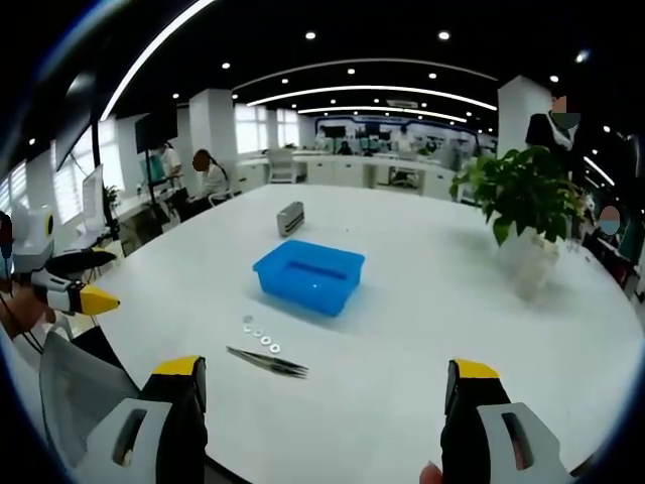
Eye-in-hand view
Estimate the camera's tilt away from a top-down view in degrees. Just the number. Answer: 63
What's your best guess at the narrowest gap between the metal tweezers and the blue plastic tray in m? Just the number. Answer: 0.094
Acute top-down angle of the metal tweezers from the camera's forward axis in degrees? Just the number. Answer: 73
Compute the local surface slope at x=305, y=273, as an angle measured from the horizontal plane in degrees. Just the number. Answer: 2
